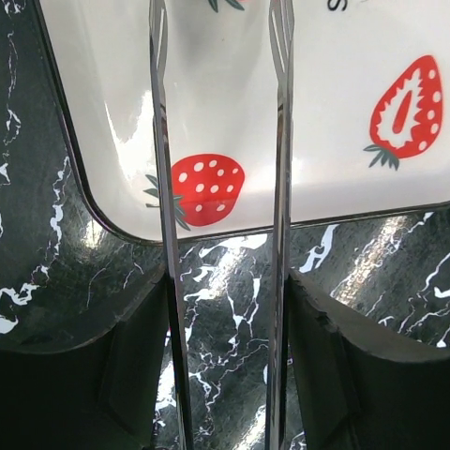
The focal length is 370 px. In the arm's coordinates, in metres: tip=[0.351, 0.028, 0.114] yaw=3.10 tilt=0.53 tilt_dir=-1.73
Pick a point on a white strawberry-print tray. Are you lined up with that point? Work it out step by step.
White strawberry-print tray: pixel (405, 83)
Spot straight below the gripper: (220, 210)
Error right in the image ≈ 0.112 m
Error up in the image ≈ 0.078 m
Image right, in the arm's axes = (cos(yaw), sin(yaw)) = (cos(3.10), sin(3.10)) = (-0.999, 0.042)
Image up, in the arm's axes = (-sin(yaw), cos(yaw)) = (-0.042, -0.999)
Move = error right * image right + error up * image up = 0.112 * (-0.999, 0.042) + 0.078 * (-0.042, -0.999) = (-0.115, -0.073) m
Goal = tip + move = (0.351, 0.028) + (-0.115, -0.073) = (0.236, -0.045) m
Distance to move = sqrt((-0.115)^2 + (-0.073)^2) = 0.136 m
Lined up (within 0.02 m)? 0.136 >= 0.02, so no
